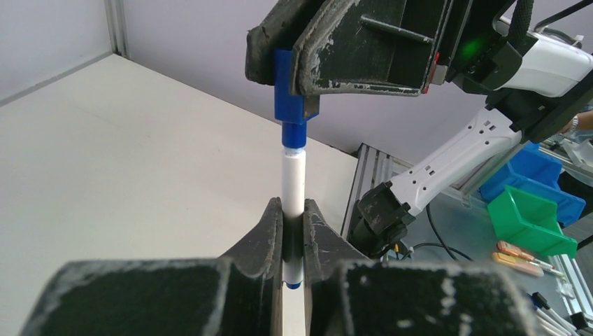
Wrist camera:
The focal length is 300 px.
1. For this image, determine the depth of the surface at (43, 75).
26.1 in
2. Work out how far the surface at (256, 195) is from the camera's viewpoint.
24.0 in
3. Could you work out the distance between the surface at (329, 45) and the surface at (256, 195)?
21.0 in
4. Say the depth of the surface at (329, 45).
3.6 in
